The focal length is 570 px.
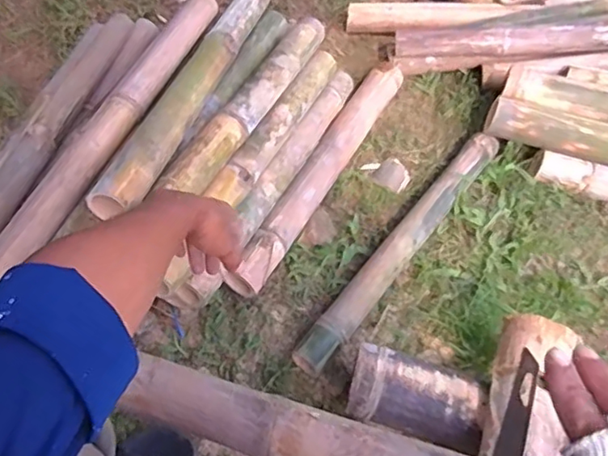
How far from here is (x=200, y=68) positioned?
2.936ft

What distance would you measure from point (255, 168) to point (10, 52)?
0.698m

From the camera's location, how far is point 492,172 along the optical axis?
3.811 ft

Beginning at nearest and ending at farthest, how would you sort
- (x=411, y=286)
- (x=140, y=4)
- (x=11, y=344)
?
(x=11, y=344), (x=411, y=286), (x=140, y=4)

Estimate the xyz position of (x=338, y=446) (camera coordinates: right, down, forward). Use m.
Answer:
(0.035, 0.231, 0.609)

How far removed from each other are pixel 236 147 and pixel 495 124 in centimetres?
53.6

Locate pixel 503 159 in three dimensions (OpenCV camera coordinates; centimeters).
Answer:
(39.6, -13.7, 117.9)

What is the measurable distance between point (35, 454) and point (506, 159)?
1.072 meters

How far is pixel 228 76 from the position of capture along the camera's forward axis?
999 millimetres

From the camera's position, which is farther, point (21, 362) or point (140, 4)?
point (140, 4)

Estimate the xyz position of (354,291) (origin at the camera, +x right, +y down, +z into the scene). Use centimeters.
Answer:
(8.0, 10.2, 93.1)

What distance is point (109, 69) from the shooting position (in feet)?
3.512

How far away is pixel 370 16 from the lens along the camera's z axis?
1353mm

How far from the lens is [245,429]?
614 mm

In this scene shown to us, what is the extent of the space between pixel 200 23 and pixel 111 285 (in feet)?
2.373

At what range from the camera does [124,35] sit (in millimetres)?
1138

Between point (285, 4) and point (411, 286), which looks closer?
point (411, 286)

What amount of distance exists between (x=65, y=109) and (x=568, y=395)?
0.883 meters

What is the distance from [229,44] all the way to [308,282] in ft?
1.395

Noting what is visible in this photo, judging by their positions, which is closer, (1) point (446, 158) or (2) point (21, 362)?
(2) point (21, 362)

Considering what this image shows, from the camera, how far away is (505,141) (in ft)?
3.902

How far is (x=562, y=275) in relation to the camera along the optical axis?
104.7cm

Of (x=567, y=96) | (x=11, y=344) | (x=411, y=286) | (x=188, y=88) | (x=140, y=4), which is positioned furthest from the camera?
(x=140, y=4)
